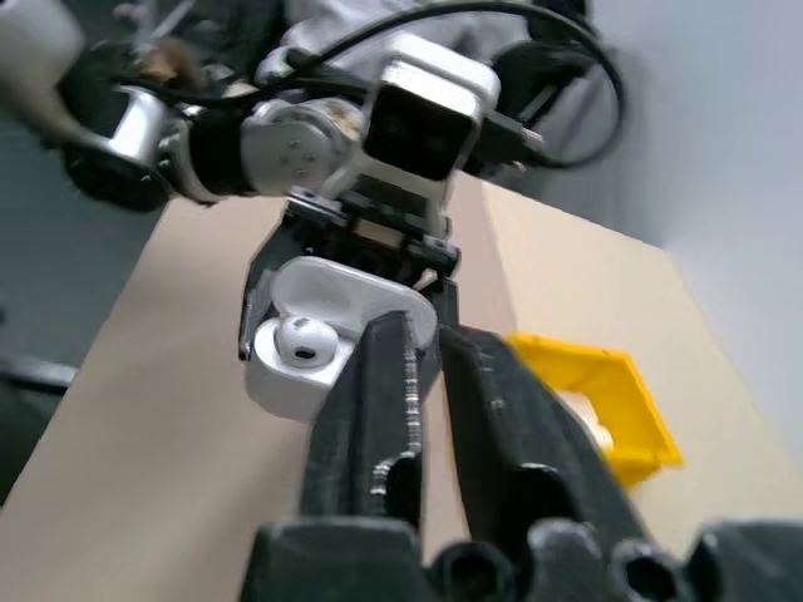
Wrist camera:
Operator: In this image, is the earbud narrower than 1.2 inches? Answer in JSON.
Robot: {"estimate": true}
